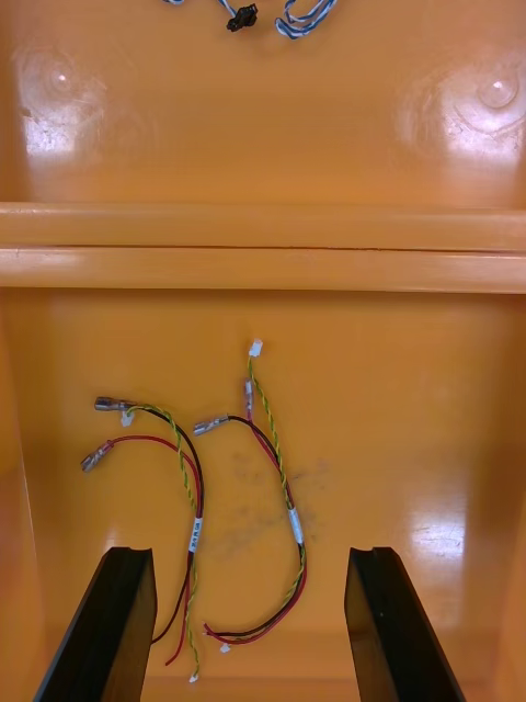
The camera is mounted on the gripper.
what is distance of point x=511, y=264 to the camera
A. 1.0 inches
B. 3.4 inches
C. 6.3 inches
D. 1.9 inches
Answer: C
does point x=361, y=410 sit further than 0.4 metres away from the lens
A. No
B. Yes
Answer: A
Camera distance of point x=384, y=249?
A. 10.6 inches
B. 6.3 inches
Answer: B
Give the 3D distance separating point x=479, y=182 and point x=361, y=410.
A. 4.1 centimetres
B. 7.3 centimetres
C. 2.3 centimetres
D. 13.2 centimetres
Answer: D
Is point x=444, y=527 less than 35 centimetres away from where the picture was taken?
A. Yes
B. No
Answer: A
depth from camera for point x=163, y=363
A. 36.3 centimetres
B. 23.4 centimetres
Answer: B
